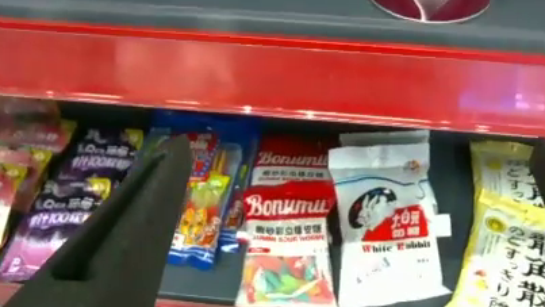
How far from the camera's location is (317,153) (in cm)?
67.3

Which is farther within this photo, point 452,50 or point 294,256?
point 294,256

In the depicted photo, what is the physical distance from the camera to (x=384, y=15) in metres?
0.216

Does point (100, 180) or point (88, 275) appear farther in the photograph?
point (100, 180)

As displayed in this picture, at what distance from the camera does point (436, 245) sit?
55.6cm

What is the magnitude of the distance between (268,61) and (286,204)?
39.5 cm

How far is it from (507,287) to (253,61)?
0.474 metres

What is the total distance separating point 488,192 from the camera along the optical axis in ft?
1.984

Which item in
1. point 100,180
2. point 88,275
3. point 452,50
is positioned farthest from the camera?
point 100,180

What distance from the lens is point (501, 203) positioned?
0.591 m

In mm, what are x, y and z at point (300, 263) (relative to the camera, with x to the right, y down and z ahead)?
(38, 141, 567)

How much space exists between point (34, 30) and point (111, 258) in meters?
0.186

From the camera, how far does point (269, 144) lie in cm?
71.1

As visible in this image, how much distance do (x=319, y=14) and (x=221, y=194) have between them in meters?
0.437

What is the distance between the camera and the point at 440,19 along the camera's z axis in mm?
202

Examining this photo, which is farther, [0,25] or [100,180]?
[100,180]

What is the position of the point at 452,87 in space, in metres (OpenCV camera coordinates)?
(0.086, -0.032, 0.205)

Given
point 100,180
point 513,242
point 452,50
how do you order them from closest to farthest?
point 452,50 < point 513,242 < point 100,180

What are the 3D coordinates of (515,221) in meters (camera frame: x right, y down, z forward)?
(0.334, 0.093, 0.571)

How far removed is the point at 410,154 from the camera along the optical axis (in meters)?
0.609

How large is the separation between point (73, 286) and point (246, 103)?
15.7 cm

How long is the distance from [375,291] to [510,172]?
0.911 ft

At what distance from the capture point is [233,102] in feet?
0.749
